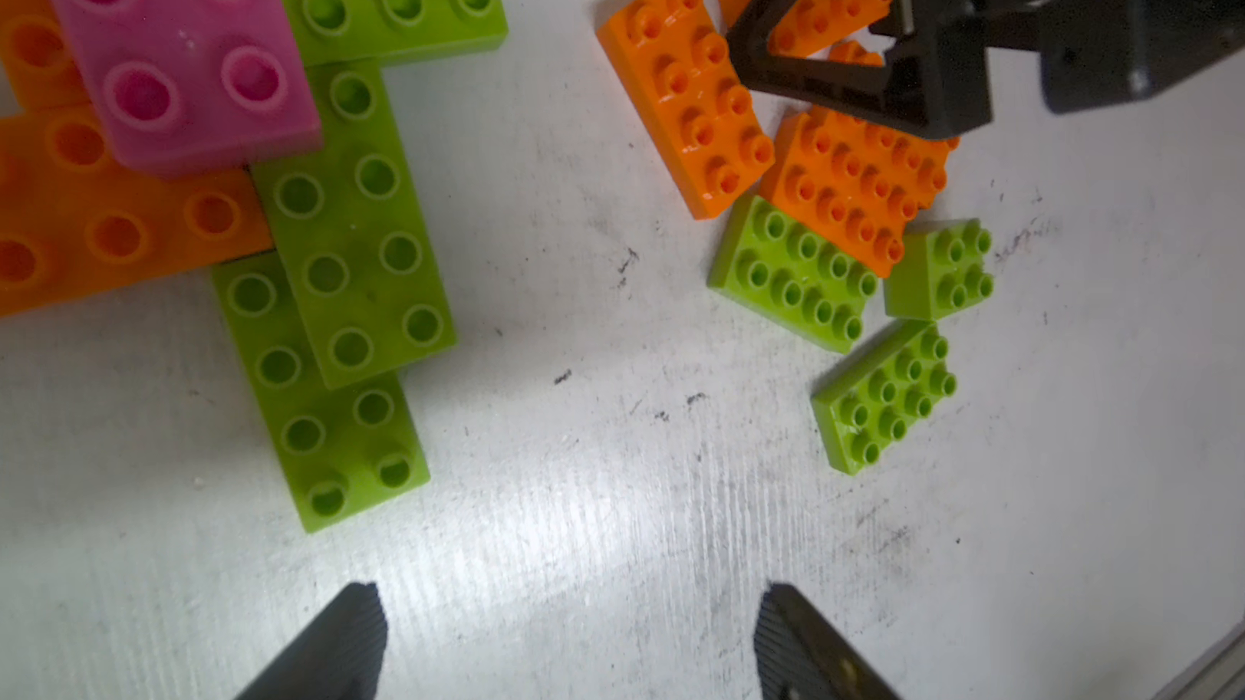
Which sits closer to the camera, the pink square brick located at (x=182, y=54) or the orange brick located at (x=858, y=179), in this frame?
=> the pink square brick
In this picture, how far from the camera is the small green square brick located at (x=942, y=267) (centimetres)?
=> 19.4 cm
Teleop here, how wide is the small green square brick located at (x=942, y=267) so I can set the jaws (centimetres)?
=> 3.4 cm
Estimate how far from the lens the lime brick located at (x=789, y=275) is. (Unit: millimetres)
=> 178 mm
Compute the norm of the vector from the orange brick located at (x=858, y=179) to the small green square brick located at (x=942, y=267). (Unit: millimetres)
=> 47 mm
